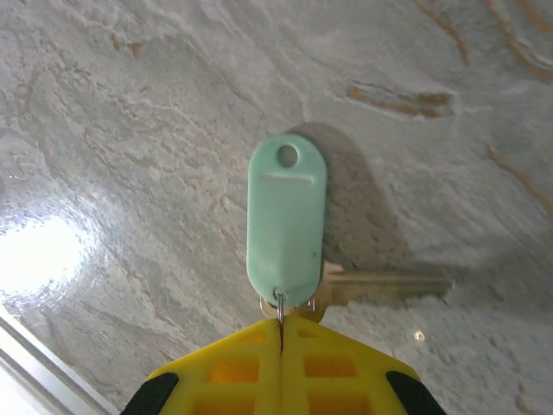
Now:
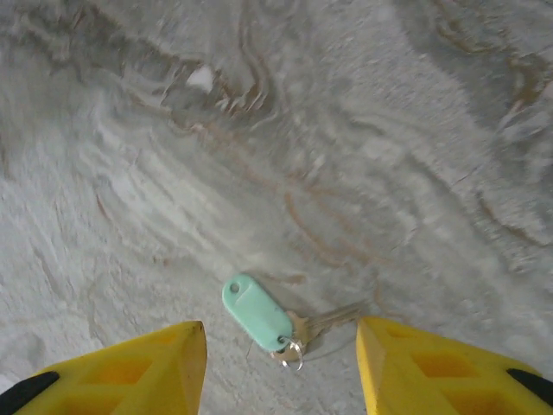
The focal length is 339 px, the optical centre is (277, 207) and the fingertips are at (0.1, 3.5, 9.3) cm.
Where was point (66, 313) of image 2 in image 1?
[9, 135]
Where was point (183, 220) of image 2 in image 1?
out of view
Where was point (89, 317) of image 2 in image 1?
[41, 145]
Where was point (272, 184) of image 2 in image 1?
out of view
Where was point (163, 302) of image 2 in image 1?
[144, 131]
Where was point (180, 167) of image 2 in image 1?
out of view
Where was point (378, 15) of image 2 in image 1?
out of view
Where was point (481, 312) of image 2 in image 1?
out of view
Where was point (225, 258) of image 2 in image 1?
[255, 44]
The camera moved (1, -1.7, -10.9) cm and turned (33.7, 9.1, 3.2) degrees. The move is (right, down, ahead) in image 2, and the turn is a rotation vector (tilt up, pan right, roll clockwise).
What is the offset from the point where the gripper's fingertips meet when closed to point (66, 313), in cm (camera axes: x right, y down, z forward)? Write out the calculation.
In image 1: (9, 135)
Lens distortion: small
Without the rotation = (9, 135) rotated by (-33.7, -9.1, -3.2) degrees = (-116, 369)
Parallax in x = -116 − 66 = -182 px
Pixels from centre = -116 − 277 = -393 px
Depth = (focal length × move right − pixels from centre × move ahead) ÷ parallax = (339 × 1 − (-393) × (-10.9)) ÷ (-182) = (339 − 4283.7) ÷ (-182) = -3944.7 ÷ (-182) = 21.7 cm
Right of the camera ≈ -13.8 cm
Down from the camera ≈ 6.8 cm
From the fingertips = (right, down, depth) − fingertips = (-13.8, 6.8, 21.7) − (0.1, 3.5, 9.3) = (-13.9, 3.3, 12.4) cm
Would closing now pinch that exact spot? no
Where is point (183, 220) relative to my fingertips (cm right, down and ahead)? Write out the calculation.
In image 1: out of view, so can't triangulate
Estimated depth ≈ 21.4 cm
Right of the camera = (x − centre x) × depth ÷ focal length = (183 − 277) × 21.4 ÷ 339 = -5.9 cm
Down from the camera = (y − centre y) × depth ÷ focal length = (220 − 207) × 21.4 ÷ 339 = 0.8 cm
From the fingertips = (right, down, depth) − fingertips = (-5.9, 0.8, 21.4) − (0.1, 3.5, 9.3) = (-6.0, -2.7, 12.1) cm
Would closing now pinch that exact spot? no
